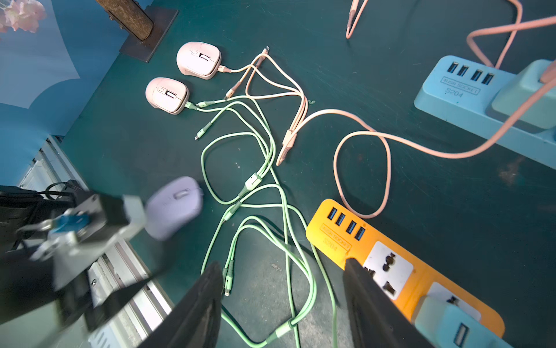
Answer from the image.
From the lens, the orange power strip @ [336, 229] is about twenty-one centimetres away.
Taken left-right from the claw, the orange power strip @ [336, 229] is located six centimetres to the right.
